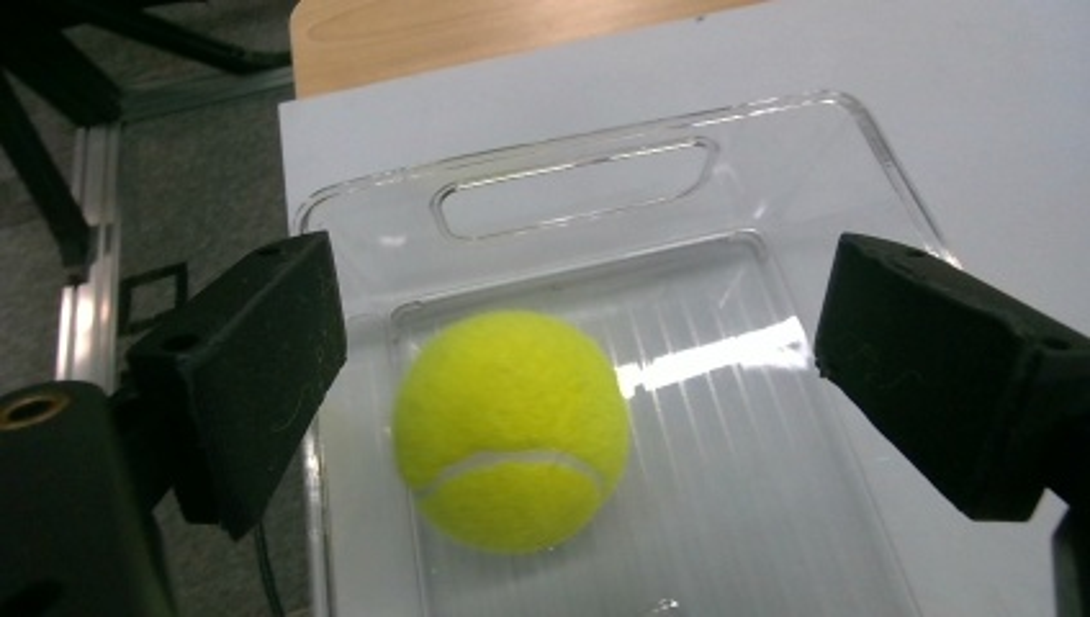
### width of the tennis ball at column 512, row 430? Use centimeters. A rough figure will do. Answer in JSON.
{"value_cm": 6}

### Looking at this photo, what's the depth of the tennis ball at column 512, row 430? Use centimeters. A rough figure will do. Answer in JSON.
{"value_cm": 14}

